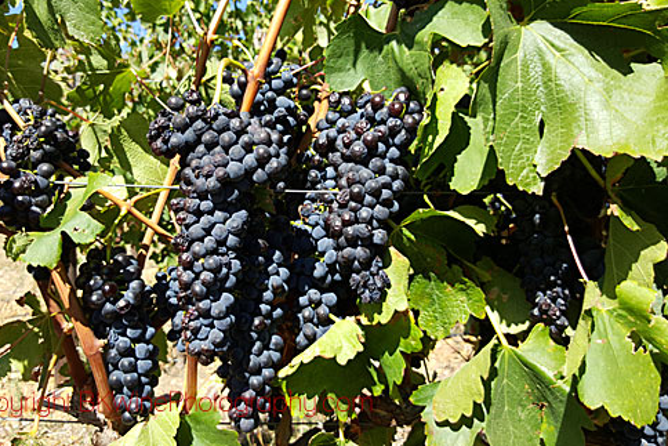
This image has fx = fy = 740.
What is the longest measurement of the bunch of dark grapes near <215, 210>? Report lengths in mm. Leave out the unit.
179
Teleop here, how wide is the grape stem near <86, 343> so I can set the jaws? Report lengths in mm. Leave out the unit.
14
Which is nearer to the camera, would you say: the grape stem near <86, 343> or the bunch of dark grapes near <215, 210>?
bunch of dark grapes
